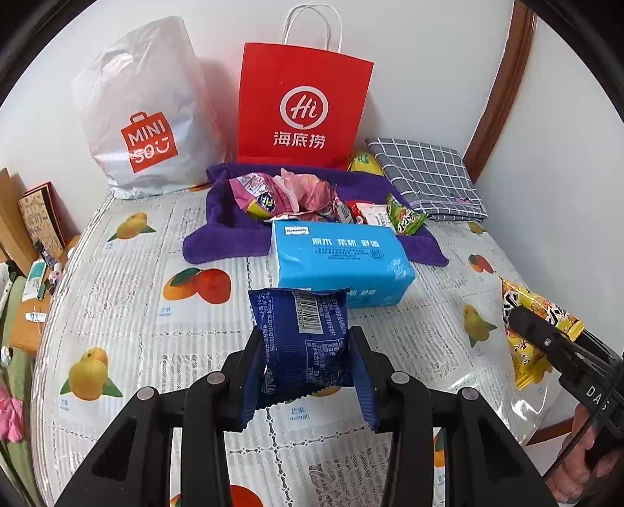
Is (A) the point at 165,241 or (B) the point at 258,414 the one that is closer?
(B) the point at 258,414

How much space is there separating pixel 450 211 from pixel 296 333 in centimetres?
49.5

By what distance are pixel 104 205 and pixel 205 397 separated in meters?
0.480

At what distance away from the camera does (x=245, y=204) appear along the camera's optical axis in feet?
1.000

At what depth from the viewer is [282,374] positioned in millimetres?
93

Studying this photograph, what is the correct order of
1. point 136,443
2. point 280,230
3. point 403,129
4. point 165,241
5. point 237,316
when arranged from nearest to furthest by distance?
point 136,443, point 237,316, point 280,230, point 165,241, point 403,129

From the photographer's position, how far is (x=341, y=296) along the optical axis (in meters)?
0.127

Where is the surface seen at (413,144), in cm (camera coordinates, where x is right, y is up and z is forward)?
(26.2, 28.6, 54.5)

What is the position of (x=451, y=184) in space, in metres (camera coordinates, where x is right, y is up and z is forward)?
(0.378, 0.193, 0.558)

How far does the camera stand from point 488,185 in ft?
1.972

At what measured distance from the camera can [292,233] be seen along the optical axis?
0.845 ft

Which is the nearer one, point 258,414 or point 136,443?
point 136,443

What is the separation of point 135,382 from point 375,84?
0.664 metres

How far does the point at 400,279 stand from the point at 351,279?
59mm

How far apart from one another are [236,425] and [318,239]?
212 mm

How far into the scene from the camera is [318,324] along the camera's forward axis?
111mm

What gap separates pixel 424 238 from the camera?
34.5 cm

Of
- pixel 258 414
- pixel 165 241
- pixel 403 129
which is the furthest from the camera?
pixel 403 129

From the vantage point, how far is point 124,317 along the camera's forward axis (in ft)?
0.660

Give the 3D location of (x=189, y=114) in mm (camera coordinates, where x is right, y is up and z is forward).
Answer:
(-187, 220, 294)

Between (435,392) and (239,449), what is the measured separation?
16.8cm

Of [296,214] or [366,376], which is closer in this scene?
[366,376]

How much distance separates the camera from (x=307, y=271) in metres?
0.226
